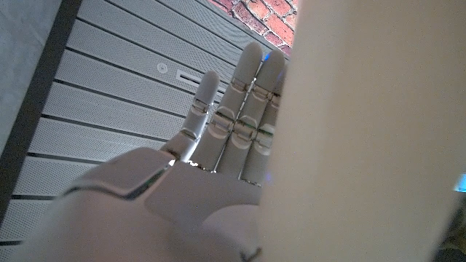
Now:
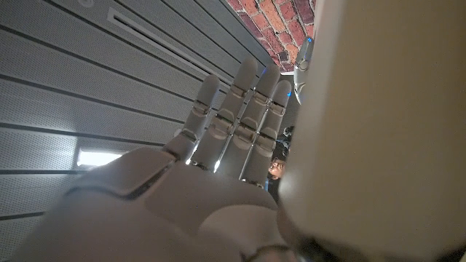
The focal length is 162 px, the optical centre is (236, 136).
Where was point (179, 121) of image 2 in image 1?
hidden
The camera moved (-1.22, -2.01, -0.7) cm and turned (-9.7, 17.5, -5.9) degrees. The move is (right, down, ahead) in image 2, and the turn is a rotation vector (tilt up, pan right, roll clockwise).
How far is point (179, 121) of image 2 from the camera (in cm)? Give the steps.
Match in image 1: hidden, so can't triangulate
Estimated depth ≈ 137.3 cm
